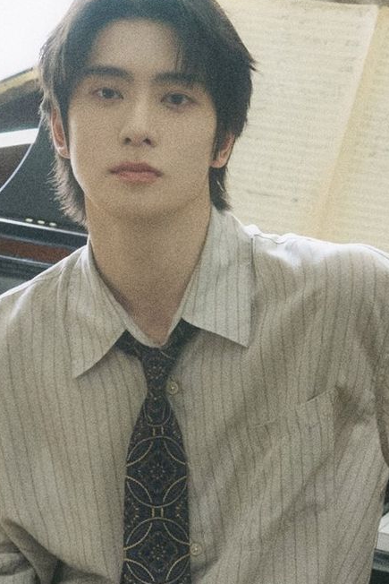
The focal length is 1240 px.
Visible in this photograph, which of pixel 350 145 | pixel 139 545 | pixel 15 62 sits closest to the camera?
pixel 139 545

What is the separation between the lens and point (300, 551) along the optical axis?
4.99ft

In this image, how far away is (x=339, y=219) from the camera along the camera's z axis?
1.97m

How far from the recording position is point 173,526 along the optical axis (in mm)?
1481

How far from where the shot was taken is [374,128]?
2039 mm

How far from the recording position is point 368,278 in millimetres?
1524

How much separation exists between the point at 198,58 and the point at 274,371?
397 mm

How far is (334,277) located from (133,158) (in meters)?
0.29

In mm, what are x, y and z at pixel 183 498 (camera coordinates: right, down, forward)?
(-13, 250, 1496)

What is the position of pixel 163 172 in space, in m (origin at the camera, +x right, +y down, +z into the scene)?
(-0.04, -0.14, 1.48)

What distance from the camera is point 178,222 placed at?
1.55 meters

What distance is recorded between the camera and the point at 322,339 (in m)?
1.53

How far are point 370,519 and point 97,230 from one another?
50 cm

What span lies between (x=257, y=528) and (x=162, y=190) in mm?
423

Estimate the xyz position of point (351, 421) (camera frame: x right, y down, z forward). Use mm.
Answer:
(199, 164, 1575)

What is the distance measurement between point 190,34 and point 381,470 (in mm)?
597

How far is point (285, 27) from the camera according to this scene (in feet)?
7.07

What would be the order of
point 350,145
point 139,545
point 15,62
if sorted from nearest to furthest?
point 139,545
point 350,145
point 15,62

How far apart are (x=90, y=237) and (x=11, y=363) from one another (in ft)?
0.64

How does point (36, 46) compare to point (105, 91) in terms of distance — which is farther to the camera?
point (36, 46)

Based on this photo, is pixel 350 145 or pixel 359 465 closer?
pixel 359 465

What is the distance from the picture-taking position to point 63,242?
6.72 feet

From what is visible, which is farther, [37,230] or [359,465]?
[37,230]
